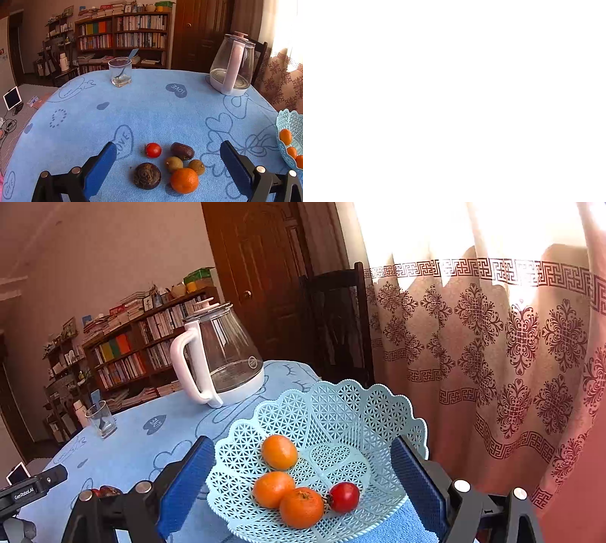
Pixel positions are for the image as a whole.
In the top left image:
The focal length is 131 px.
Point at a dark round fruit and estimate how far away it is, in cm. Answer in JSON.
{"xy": [147, 176], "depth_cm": 15.8}
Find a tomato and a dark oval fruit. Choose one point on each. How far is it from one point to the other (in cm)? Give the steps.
Tomato: pixel (153, 149), depth ~ 19.8 cm
Dark oval fruit: pixel (182, 151), depth ~ 19.1 cm
Offset in the image plane ~ 4.6 cm
Depth offset = 19.8 - 19.1 = 0.7 cm
Total distance = sqrt(offset in the image plane**2 + depth offset**2) = sqrt(4.6**2 + 0.7**2) = 4.7 cm
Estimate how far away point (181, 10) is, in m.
1.501
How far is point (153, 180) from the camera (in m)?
0.157
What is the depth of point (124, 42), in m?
1.707
